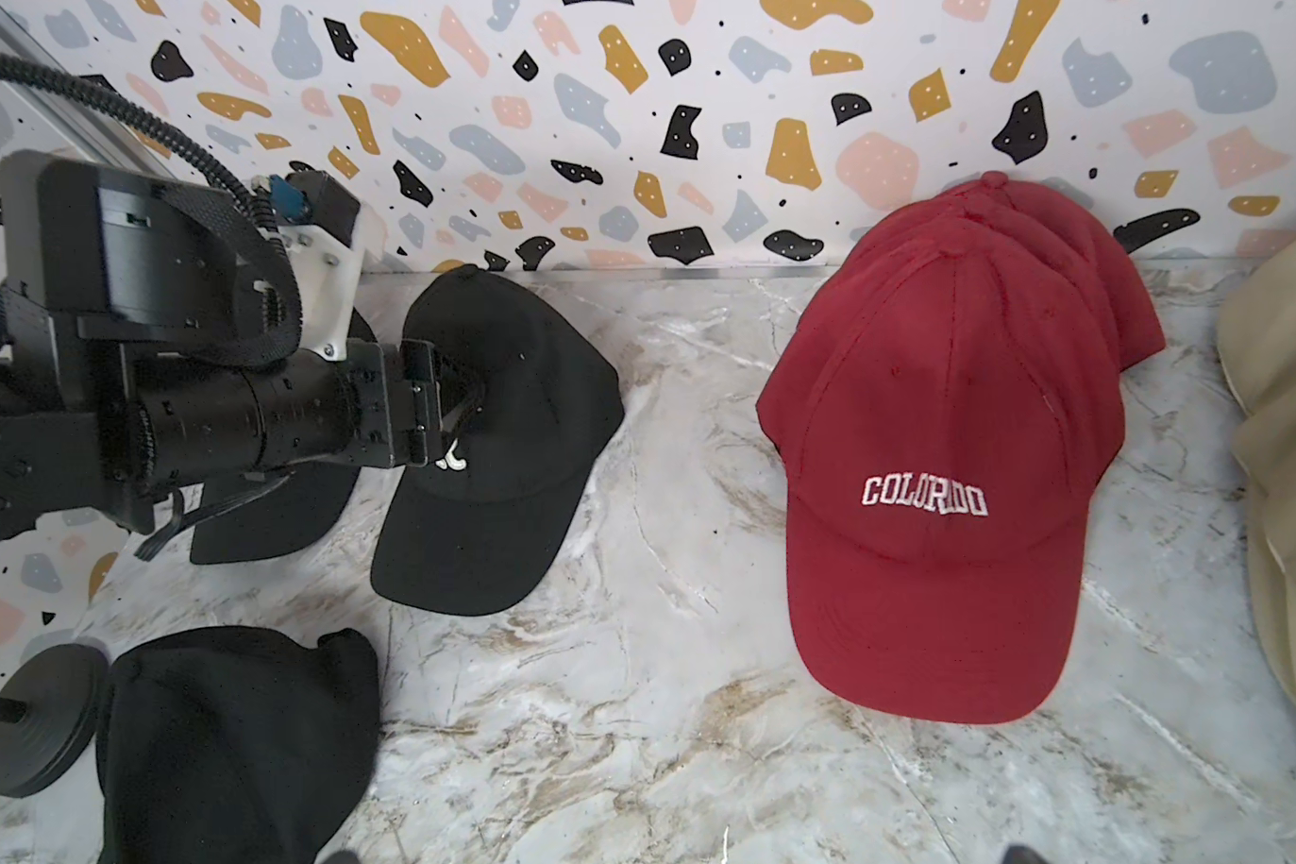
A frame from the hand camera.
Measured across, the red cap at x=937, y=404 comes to nineteen centimetres.
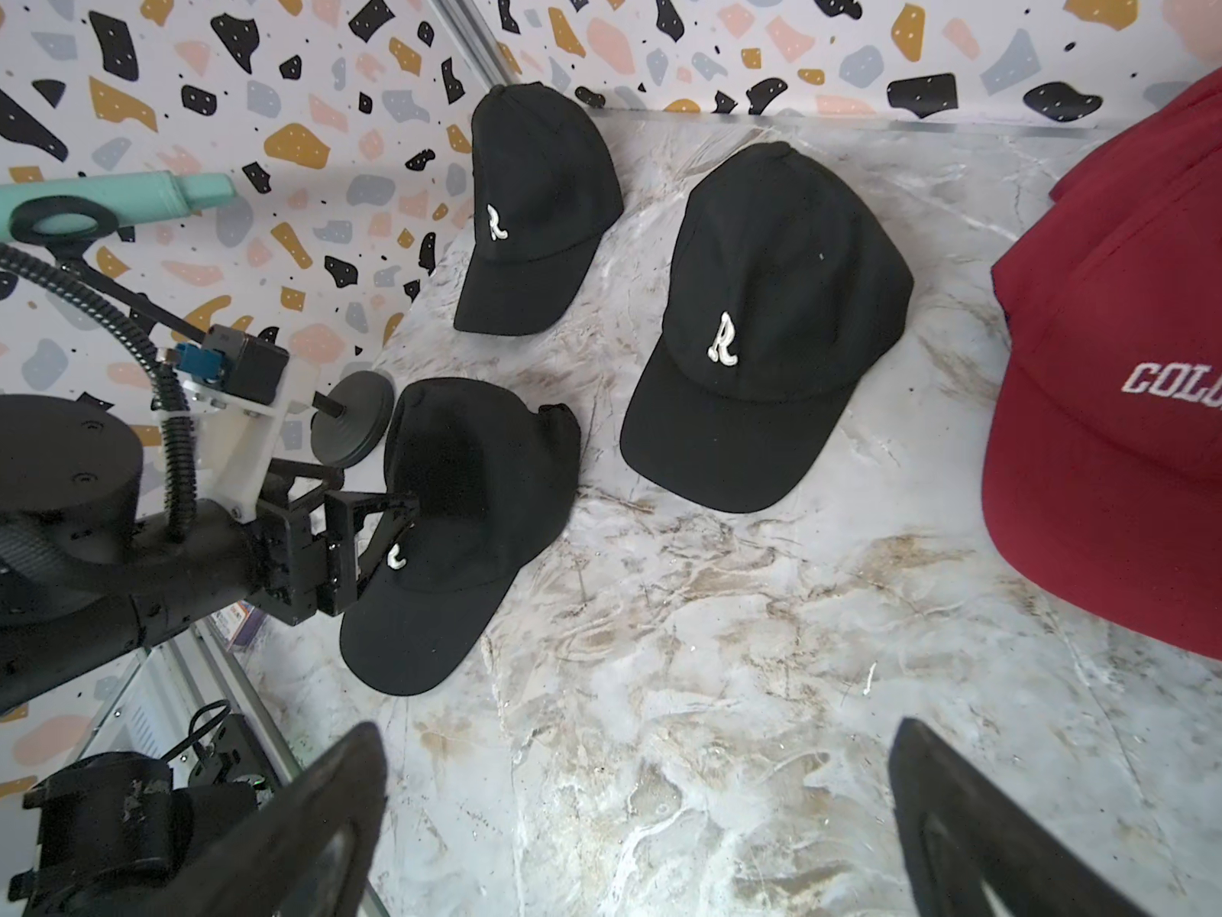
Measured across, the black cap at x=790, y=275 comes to sixteen centimetres.
